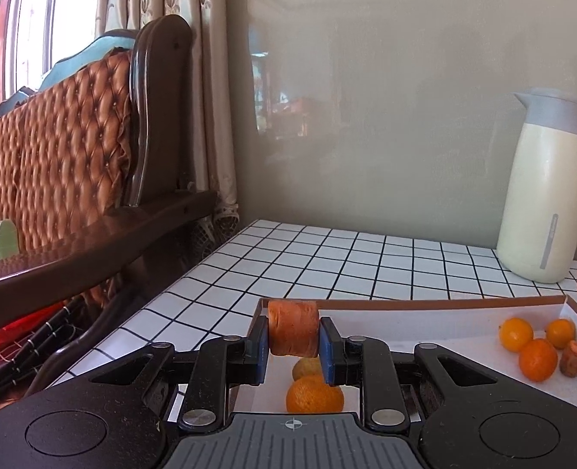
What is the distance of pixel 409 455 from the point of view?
0.046 m

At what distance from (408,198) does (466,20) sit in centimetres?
34.6

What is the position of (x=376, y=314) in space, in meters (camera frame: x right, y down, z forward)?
(0.078, 0.071, 0.273)

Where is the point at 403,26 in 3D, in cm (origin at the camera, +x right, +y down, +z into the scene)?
(19.1, -35.4, 44.0)

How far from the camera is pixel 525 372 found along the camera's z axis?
8.18 inches

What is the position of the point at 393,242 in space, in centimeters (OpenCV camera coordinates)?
(16.9, 1.3, 50.4)

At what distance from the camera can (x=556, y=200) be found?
0.317 meters

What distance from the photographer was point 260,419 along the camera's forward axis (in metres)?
0.059

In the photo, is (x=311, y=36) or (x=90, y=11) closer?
(x=311, y=36)

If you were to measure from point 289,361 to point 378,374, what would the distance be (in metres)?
0.201

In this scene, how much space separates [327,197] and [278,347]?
0.478m

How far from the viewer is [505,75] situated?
40.2 cm

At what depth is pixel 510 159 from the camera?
44.7cm

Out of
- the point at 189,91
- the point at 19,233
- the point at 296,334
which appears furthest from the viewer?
the point at 19,233

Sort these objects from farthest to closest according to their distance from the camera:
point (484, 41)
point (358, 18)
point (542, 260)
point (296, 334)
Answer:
point (358, 18) > point (484, 41) > point (542, 260) > point (296, 334)

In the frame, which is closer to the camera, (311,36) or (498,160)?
(498,160)

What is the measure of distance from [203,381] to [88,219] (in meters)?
0.534

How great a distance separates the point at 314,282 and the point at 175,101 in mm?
398

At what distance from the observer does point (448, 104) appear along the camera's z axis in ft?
1.512

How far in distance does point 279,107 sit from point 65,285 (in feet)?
1.519

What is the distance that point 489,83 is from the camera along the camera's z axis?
0.419 m

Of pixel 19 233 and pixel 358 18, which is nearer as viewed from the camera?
pixel 358 18

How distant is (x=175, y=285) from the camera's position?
0.394 metres
